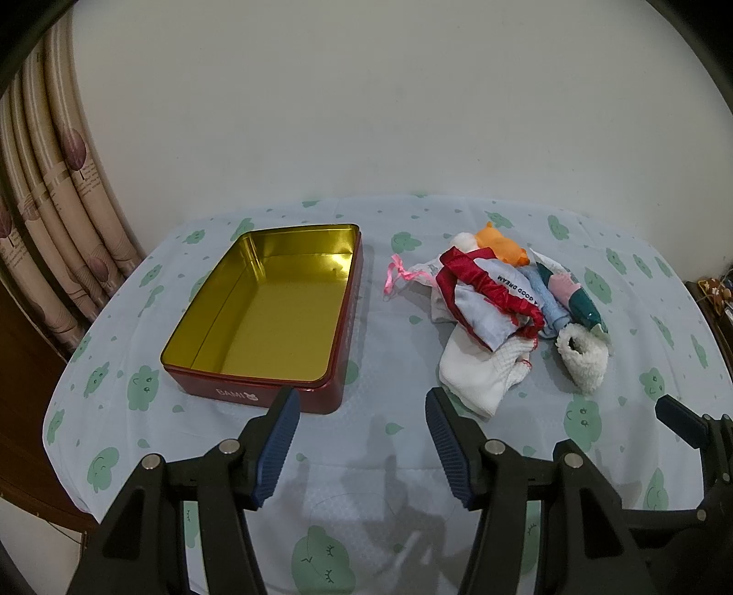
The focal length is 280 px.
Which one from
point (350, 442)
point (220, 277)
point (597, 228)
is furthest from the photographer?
point (597, 228)

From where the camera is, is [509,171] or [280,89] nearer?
[280,89]

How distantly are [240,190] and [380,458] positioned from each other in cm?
56.2

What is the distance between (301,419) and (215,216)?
52.8 centimetres

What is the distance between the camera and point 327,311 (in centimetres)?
32.2

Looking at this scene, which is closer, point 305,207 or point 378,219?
point 378,219

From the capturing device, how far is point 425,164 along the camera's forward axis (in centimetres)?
44.5

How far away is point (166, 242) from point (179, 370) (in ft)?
1.492

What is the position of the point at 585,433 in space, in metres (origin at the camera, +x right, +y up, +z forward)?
(0.202, -0.106, 0.178)

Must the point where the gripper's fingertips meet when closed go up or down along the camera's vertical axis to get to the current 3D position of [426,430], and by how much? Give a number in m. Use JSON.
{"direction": "down", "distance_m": 0.058}

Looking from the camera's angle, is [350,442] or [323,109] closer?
[350,442]

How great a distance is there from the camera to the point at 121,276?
0.621 metres

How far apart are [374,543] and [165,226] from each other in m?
0.806

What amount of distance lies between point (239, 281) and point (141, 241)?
59.6 cm

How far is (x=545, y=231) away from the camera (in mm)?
399

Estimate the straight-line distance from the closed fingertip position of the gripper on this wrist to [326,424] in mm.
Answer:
112

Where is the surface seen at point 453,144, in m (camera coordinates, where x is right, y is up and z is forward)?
(0.160, 0.298, 0.407)

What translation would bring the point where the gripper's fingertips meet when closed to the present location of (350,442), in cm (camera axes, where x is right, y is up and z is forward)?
(-0.8, -6.7, 8.0)

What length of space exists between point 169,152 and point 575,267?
32.18 inches

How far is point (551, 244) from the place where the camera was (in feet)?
1.232

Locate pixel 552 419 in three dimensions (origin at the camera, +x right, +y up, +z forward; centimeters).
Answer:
(17.0, -9.3, 19.7)

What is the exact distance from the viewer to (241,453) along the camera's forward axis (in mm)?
71

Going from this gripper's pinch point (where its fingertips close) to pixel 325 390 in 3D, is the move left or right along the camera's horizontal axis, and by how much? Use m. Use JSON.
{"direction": "left", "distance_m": 0.027}

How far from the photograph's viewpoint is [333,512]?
0.170 metres

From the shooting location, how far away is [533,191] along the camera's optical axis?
0.435m

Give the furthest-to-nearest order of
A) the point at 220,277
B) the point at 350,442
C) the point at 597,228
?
the point at 597,228 > the point at 220,277 > the point at 350,442

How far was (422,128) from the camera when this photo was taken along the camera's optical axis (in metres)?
0.396
